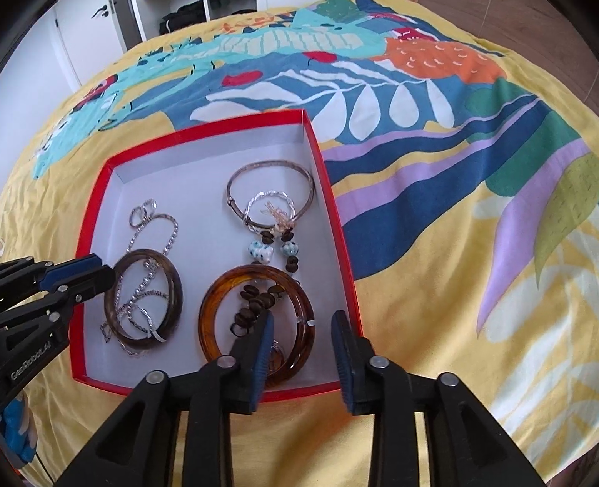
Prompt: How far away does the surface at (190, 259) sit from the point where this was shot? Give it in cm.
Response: 16.4

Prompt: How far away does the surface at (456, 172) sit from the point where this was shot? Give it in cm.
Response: 17.3

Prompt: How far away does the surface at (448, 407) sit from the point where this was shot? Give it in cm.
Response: 4.8

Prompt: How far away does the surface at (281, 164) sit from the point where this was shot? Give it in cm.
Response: 19.8

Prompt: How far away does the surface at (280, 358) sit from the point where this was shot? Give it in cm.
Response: 12.7

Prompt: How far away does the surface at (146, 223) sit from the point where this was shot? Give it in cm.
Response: 17.8

